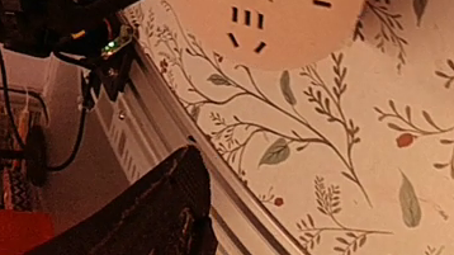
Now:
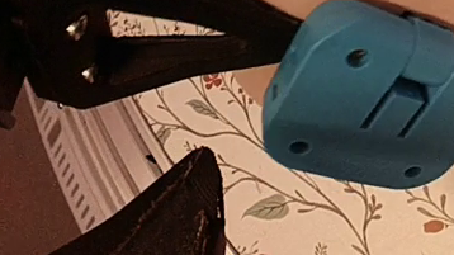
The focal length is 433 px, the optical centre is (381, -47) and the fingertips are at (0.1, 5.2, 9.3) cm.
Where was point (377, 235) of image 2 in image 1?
[360, 158]
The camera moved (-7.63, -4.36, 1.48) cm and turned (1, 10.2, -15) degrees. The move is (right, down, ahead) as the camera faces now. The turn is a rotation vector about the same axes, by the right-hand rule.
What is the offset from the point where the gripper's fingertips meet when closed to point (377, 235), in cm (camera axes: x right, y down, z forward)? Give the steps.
In image 1: (360, 158)
Lens distortion: large, but it mostly cancels out here
Corrected for the turn = (360, 158) rotated by (-1, -10.2, 15) degrees = (225, 152)
Parallax in x = 225 - 377 = -152 px
Pixels from centre = 225 - 381 = -156 px
Depth = (focal length × move right - pixels from centre × move ahead) / parallax = (433 × (-7.63) - (-156) × 1.48) / (-152) = (-3303.79 - (-230.88)) / (-152) = -3072.91 / (-152) = 20.2 cm
Right of the camera ≈ -0.2 cm
Down from the camera ≈ 15.4 cm
From the fingertips = (right, down, depth) - fingertips = (-0.2, 15.4, 20.2) - (0.1, 5.2, 9.3) = (-0.3, 10.2, 10.9) cm
Between the fingers? no
